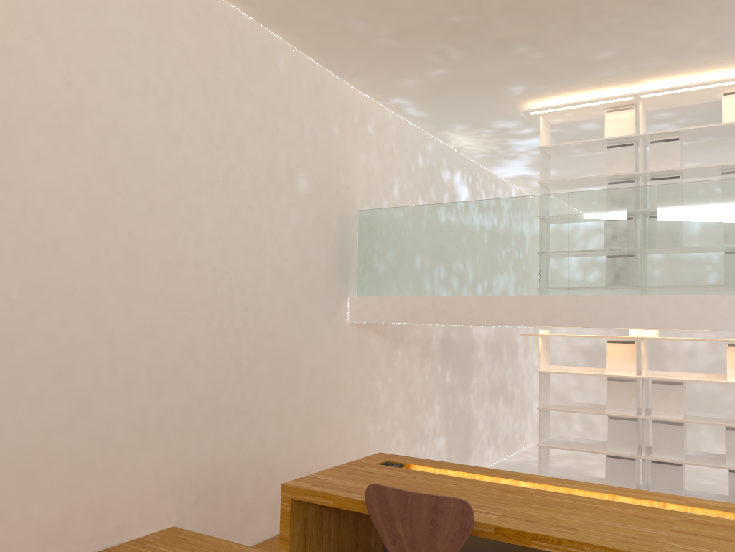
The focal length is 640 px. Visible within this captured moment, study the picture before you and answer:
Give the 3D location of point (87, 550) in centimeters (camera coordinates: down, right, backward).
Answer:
(143, -145, -331)

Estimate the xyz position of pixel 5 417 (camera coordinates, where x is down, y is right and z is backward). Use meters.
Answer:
(0.66, -1.68, -2.96)

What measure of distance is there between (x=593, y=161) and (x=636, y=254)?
151 inches

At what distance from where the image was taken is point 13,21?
119 inches

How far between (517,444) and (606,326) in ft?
17.7

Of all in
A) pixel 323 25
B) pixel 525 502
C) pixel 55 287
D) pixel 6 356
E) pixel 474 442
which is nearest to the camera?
pixel 525 502

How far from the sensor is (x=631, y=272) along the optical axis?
174 inches

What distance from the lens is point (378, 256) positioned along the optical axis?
5.49m

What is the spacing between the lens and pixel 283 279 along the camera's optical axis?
473 centimetres

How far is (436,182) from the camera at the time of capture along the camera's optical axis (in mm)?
7052

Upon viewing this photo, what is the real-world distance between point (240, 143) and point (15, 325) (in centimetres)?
193

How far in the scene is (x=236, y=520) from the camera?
168 inches

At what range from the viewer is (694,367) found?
8816mm

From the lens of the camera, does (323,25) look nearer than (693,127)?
Yes

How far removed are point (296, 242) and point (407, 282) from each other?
3.40 ft

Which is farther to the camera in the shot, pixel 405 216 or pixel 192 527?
pixel 405 216

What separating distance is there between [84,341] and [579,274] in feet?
10.8

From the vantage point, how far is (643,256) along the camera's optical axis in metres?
4.39

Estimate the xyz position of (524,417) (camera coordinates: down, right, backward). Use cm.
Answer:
(212, 236, -958)

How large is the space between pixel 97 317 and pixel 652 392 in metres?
4.38

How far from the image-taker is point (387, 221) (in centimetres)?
547

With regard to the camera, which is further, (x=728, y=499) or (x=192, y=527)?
(x=728, y=499)

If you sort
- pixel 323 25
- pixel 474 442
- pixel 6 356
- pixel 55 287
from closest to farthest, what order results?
pixel 6 356 → pixel 55 287 → pixel 323 25 → pixel 474 442
